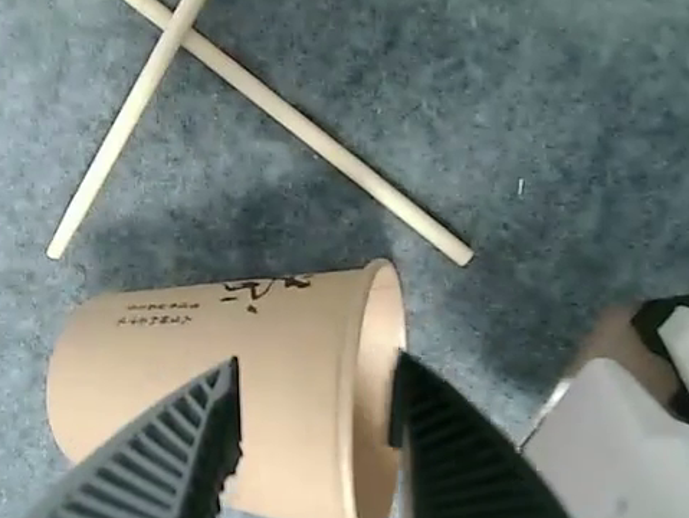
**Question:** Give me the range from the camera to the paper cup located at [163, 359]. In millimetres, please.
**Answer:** approx. 158 mm

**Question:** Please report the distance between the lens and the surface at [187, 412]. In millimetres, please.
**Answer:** approx. 109 mm

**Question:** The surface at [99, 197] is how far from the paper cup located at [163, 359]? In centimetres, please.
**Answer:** approx. 7.8 cm

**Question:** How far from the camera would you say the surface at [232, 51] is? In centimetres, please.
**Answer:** approx. 19.2 cm

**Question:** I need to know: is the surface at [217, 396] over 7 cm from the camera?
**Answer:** yes

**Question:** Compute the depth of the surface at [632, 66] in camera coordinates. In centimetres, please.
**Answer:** approx. 17.8 cm

